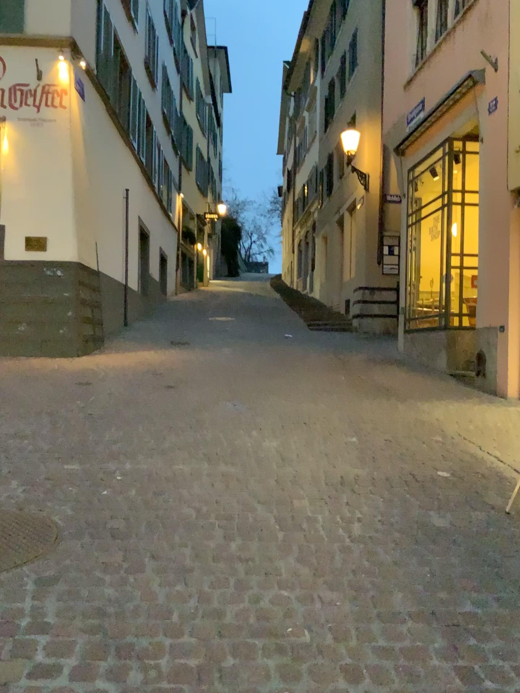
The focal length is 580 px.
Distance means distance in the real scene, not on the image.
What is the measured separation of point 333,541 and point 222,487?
2.82 ft

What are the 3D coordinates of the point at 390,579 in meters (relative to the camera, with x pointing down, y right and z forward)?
(1.03, 0.56, 2.47)

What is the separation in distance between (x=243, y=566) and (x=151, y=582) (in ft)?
1.34

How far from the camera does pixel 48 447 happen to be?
4.03m

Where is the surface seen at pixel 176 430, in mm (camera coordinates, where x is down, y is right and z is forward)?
(739, -669, 4648)

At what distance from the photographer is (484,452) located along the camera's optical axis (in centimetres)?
436

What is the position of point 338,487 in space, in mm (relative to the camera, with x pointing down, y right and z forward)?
(909, 488, 3525)

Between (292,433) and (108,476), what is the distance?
171cm

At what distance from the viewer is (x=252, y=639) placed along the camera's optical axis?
6.56 feet

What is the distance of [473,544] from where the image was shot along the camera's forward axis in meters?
2.86

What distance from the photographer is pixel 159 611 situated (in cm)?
212

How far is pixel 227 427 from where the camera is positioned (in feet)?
15.9

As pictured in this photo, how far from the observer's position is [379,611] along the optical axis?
7.31ft

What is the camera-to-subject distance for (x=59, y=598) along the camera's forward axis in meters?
2.19

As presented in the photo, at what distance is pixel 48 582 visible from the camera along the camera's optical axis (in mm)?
2293

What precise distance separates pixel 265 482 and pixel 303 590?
4.04ft

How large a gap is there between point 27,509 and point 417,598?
195 cm
